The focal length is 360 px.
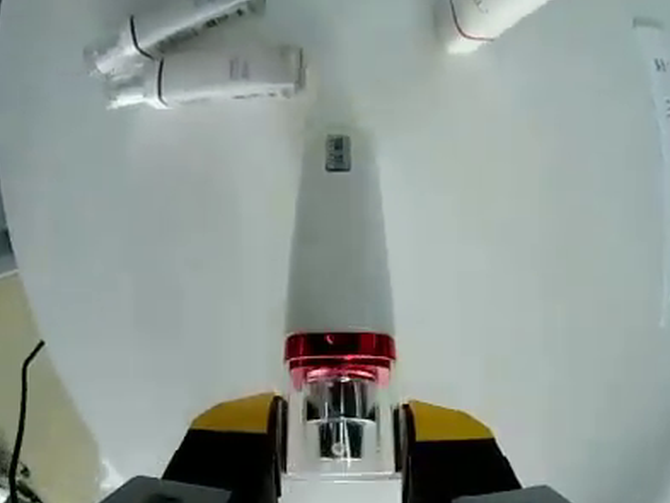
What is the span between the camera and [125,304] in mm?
225

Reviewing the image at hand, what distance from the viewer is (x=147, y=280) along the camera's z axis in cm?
22.2

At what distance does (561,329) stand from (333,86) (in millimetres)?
249

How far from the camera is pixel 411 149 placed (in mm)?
209

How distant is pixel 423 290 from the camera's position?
0.230 m

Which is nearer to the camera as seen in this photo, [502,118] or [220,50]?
[220,50]

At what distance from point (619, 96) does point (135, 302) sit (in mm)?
403

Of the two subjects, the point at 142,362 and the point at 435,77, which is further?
the point at 142,362

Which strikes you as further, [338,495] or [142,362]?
[338,495]

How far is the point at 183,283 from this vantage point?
0.732 feet

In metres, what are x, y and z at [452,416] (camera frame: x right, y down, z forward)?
(0.033, 0.047, 0.091)

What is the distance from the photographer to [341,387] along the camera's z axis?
10.5 cm

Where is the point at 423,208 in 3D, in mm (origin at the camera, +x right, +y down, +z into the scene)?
(55, -26, 218)

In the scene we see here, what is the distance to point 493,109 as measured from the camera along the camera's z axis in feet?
0.671

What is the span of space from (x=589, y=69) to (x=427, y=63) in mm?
138

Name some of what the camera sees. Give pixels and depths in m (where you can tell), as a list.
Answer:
- white table (541, 237): 0.226 m
- red band (341, 348)

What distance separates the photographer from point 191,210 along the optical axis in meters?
0.213

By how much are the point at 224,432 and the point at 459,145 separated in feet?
0.657
